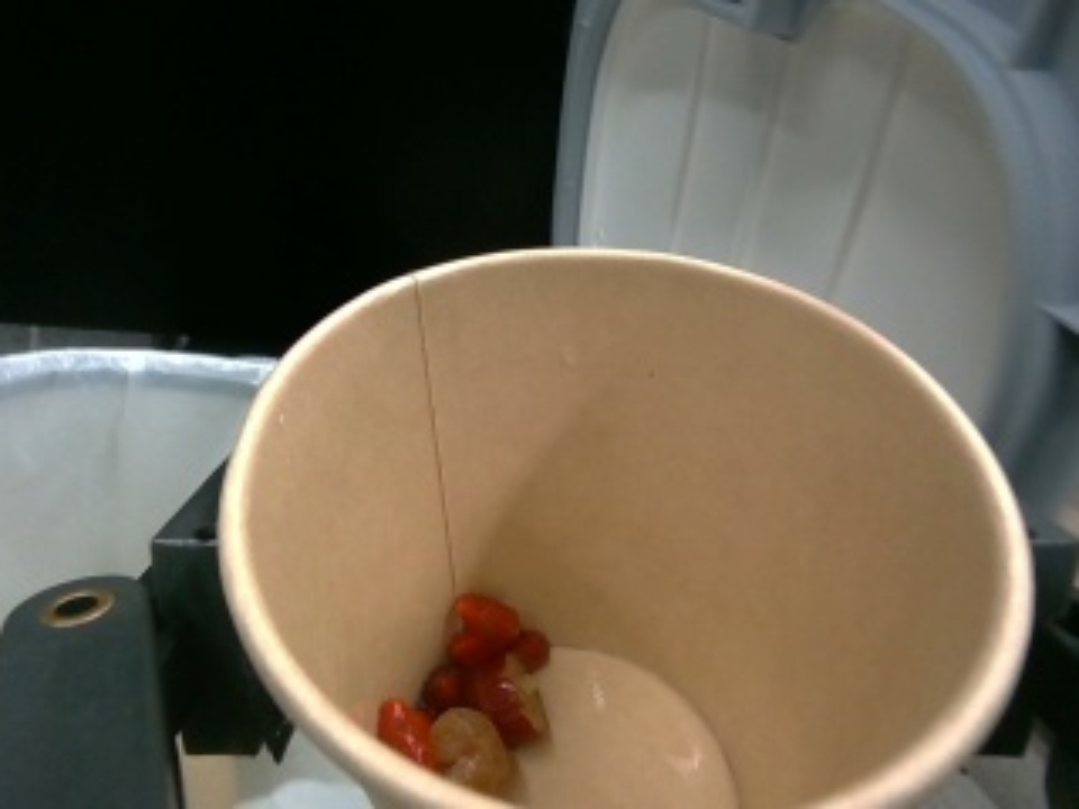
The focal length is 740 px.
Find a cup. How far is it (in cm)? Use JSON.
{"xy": [611, 507], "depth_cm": 13.4}
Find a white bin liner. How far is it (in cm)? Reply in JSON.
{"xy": [5, 490], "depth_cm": 23.5}
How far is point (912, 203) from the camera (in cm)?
12.3
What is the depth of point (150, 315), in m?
0.898
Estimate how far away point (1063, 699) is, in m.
0.066
